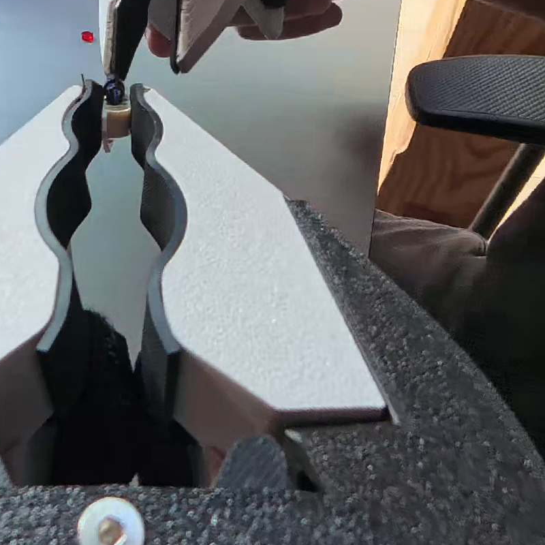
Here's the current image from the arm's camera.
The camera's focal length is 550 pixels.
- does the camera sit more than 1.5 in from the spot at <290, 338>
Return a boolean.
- true
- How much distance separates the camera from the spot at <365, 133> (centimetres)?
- 30.2 cm, roughly.
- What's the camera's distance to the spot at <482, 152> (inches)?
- Maybe 37.3 in.
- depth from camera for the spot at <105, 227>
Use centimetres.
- 23.2 cm.
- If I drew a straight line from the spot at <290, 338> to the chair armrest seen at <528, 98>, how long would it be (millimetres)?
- ~398 mm
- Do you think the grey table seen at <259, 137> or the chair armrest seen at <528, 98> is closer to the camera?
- Going with the grey table.
